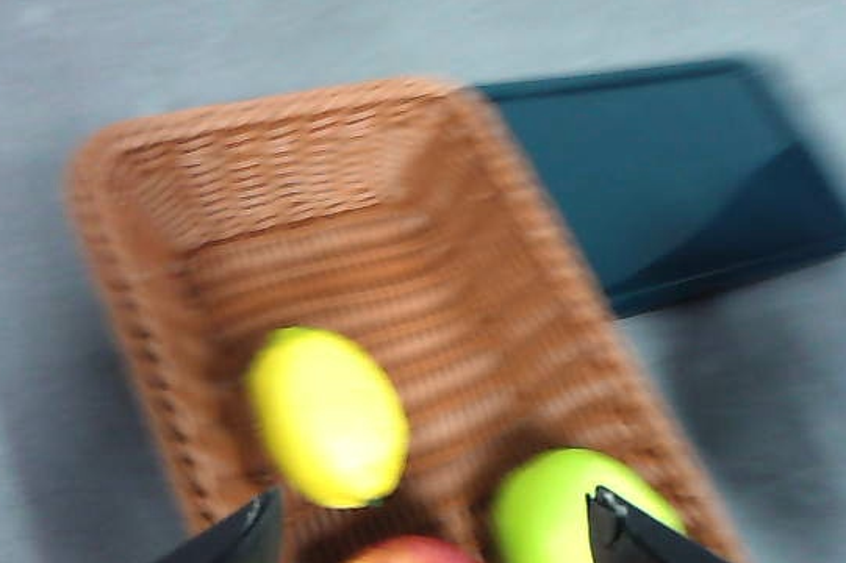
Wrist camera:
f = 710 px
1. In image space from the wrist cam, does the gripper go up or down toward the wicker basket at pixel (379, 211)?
up
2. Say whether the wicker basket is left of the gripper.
yes
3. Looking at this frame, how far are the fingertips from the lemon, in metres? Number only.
0.143
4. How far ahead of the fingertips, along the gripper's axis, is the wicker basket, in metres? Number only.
0.266
